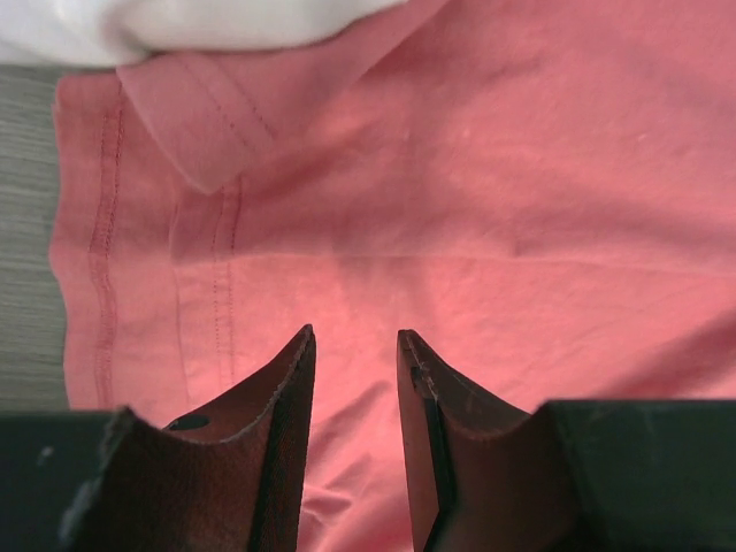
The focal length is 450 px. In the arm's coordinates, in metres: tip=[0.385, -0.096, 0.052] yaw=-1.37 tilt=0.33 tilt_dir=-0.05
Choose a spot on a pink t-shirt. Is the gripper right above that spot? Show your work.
Pink t-shirt: at (499, 178)
Spot straight below the gripper: (351, 275)
Gap right in the picture: about 0.054 m
Gap up in the picture: about 0.039 m
Picture right, in the arm's axes = (cos(yaw), sin(yaw)) = (cos(-1.37), sin(-1.37)) = (0.199, -0.980)
Picture up, in the arm's axes = (-sin(yaw), cos(yaw)) = (0.980, 0.199)
Move = gap right * picture right + gap up * picture up = 0.054 * (0.199, -0.980) + 0.039 * (0.980, 0.199) = (0.049, -0.045) m
Target = tip + move = (0.385, -0.096) + (0.049, -0.045) = (0.434, -0.141) m
Length of the move = sqrt(0.049^2 + (-0.045)^2) = 0.067 m
Lined up (within 0.02 m)? 0.067 >= 0.02, so no
